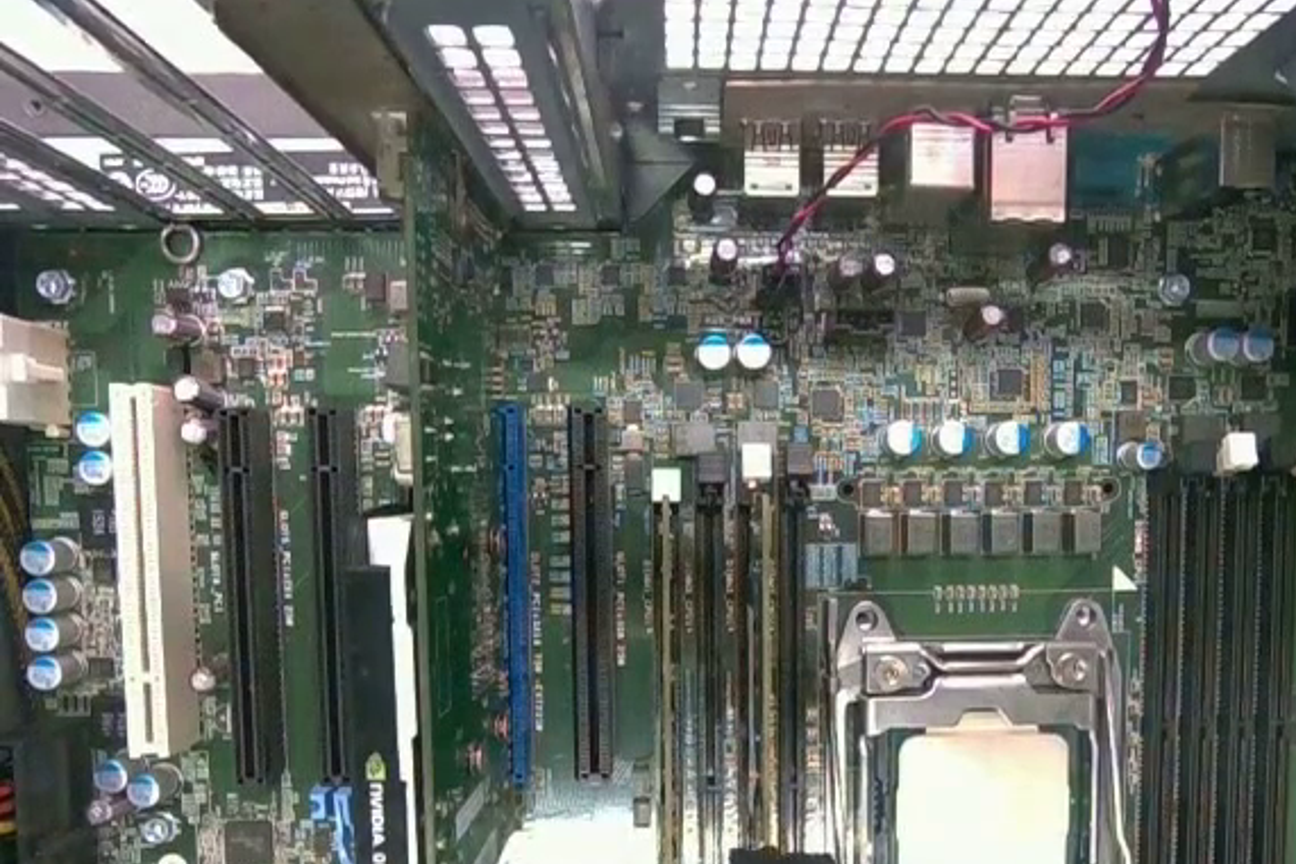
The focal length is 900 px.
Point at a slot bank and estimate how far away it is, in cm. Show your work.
Pixel: (1215, 715)
Edges: (1142, 727), (1290, 735)
Span in pixels = sqrt((1290 - 1142)^2 + (735 - 727)^2) = 148 px
Physical span: about 3.8 cm
Distance from the camera = focal length * physical span / span in pixels = 900 * 3.8 / 148 = 23.1 cm
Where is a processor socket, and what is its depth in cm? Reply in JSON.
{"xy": [979, 808], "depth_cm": 22.2}
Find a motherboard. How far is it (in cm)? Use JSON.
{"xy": [568, 350], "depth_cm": 21.8}
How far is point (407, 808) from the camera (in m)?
0.153
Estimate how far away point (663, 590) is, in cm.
21.9
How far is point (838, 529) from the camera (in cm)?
22.4
